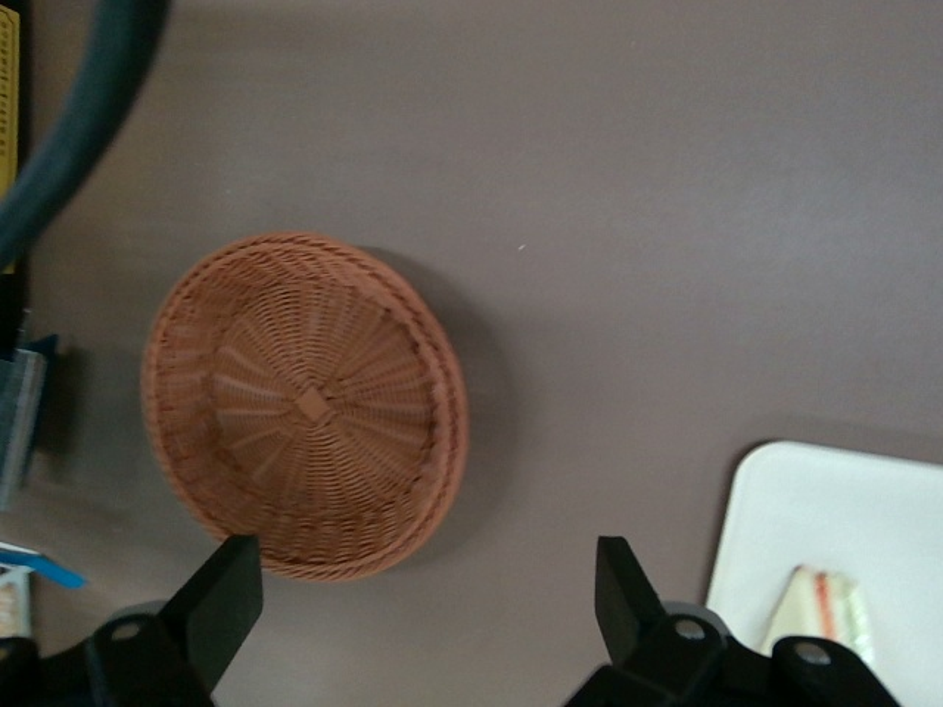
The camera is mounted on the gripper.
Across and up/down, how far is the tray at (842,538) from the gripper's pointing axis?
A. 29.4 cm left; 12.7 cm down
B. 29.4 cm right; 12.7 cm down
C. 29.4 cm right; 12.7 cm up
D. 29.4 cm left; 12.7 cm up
B.
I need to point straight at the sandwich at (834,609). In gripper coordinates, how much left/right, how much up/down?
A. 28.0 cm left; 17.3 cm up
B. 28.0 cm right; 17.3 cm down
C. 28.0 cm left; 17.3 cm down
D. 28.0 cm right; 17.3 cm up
B.
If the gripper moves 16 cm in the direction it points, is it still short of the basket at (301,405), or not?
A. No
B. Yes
B.
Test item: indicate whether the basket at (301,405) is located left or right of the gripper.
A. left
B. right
A.
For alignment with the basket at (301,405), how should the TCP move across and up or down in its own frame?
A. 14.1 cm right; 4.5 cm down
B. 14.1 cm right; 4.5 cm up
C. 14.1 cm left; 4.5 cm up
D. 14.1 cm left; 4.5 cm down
D.
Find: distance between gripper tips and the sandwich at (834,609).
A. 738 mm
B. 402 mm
B.
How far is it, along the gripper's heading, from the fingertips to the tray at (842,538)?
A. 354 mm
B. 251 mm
B.
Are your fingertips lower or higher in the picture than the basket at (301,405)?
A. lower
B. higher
A.
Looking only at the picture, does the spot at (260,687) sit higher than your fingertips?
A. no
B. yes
A.
